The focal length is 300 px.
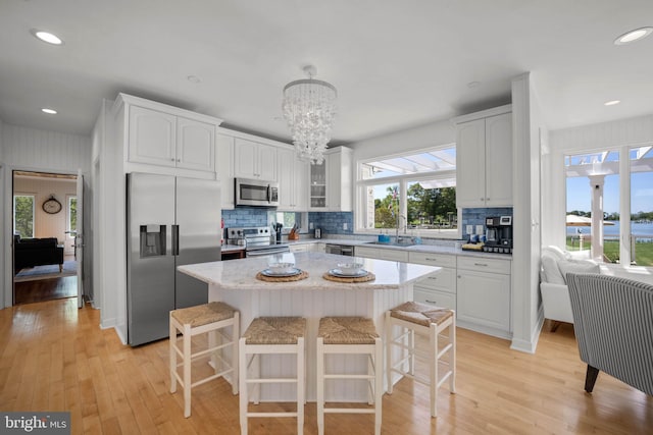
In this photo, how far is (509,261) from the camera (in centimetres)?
305

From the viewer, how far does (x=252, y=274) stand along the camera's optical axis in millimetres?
2084

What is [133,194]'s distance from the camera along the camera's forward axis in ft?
9.49

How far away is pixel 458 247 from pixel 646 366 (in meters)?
2.27

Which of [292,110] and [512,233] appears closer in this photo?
[292,110]

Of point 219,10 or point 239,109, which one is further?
point 239,109

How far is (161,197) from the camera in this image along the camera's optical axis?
10.1 feet

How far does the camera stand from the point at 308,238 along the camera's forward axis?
568cm

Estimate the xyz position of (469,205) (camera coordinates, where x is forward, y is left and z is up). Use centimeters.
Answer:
(362, -176, 15)

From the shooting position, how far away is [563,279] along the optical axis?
321cm

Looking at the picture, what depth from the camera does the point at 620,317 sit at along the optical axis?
6.14ft

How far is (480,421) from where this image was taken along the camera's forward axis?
72.7 inches

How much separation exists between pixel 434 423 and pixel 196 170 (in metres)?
3.30

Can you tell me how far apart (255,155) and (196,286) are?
6.93 feet

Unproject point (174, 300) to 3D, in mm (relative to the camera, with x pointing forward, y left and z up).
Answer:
(3170, 1628, -888)

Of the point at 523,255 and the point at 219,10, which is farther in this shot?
the point at 523,255

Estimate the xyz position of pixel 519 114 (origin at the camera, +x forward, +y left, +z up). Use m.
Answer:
(2.83, -1.85, 0.99)

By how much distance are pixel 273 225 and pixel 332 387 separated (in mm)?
3365

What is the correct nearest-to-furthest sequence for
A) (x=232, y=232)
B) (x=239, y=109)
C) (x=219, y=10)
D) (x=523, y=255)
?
(x=219, y=10) < (x=523, y=255) < (x=239, y=109) < (x=232, y=232)

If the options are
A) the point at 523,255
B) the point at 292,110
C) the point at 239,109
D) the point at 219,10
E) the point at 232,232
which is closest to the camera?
the point at 219,10

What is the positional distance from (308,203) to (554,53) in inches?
150

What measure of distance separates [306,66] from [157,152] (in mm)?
1832

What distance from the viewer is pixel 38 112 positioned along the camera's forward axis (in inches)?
145
